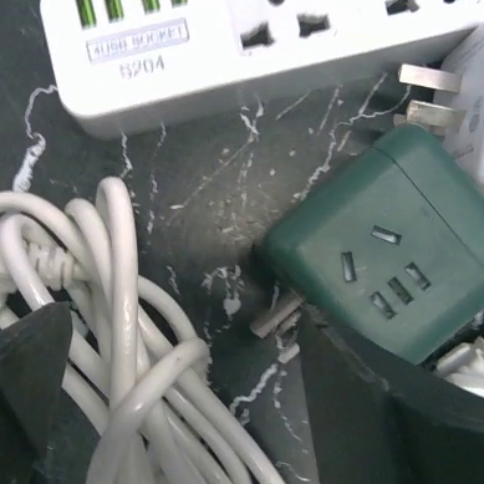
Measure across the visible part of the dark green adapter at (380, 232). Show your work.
Real size ≈ 5.5 cm
Endpoints: (333, 178), (461, 326)
Size in the image = √((461 - 333)² + (326 - 178)²) = 196 px
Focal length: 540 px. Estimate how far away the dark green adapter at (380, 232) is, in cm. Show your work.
Depth = focal length × real size / size in the image = 540 × 5.5 / 196 = 15.2 cm
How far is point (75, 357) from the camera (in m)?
0.179
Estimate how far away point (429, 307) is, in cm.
14.9
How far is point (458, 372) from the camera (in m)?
0.185
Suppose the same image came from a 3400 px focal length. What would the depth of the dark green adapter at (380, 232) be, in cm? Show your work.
Depth = focal length × real size / size in the image = 3400 × 5.5 / 196 = 95.4 cm
